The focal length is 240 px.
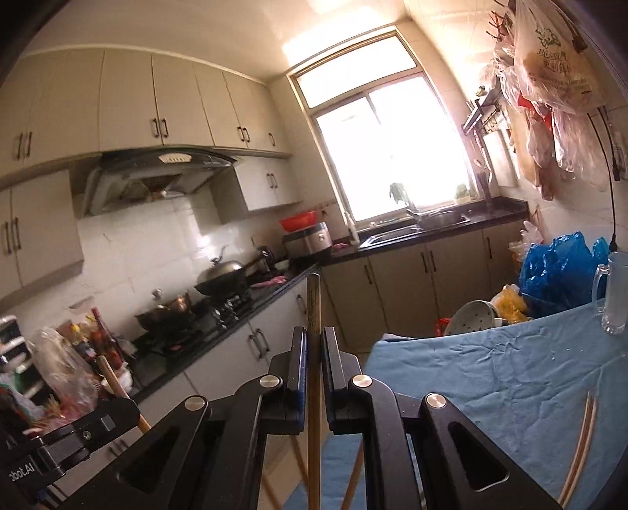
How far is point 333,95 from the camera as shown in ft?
5.878

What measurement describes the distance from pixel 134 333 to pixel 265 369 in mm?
734

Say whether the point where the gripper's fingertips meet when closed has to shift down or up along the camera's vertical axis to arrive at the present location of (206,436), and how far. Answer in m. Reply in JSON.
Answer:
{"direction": "down", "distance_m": 0.017}

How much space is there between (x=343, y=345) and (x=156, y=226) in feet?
5.076

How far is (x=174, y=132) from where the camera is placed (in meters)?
0.993

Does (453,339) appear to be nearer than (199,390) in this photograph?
Yes

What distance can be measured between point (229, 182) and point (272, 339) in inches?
43.14

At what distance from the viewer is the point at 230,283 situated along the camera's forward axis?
4.014 feet

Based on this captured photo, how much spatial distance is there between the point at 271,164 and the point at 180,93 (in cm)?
97.0

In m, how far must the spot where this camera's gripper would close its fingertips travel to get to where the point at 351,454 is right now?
0.305

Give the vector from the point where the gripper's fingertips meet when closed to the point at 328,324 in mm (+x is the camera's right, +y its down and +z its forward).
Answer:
(133, 336, 1516)

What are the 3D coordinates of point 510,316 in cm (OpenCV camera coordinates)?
(66.0, 14.8, 57.6)

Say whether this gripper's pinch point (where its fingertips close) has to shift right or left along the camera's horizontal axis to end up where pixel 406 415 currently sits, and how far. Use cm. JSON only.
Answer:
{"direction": "right", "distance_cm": 3.1}

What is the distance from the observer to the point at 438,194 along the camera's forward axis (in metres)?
1.671

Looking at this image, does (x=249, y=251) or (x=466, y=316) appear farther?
(x=249, y=251)

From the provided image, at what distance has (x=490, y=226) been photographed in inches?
42.00

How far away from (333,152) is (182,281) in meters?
1.652

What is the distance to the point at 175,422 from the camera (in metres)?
0.056

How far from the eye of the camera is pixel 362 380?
82 mm

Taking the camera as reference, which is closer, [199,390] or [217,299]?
[199,390]

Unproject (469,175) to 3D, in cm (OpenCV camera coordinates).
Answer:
(125.2, -74.6, 146.9)

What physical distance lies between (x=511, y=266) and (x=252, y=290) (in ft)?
5.146

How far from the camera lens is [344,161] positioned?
198.6 centimetres

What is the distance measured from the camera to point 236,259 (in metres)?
1.764

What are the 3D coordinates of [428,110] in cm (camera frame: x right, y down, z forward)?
(96.5, -130.9, 145.9)

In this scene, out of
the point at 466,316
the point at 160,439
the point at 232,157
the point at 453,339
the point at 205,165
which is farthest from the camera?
the point at 232,157

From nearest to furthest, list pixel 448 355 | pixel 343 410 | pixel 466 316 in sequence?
pixel 343 410 → pixel 448 355 → pixel 466 316
